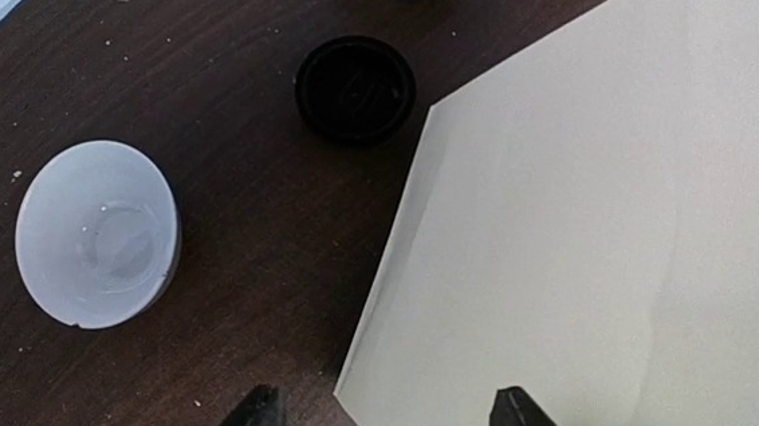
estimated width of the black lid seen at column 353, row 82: 0.088 meters
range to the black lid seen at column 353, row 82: 0.342 meters
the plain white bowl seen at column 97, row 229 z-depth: 0.270 meters
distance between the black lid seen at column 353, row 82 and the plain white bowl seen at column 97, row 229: 0.220 meters
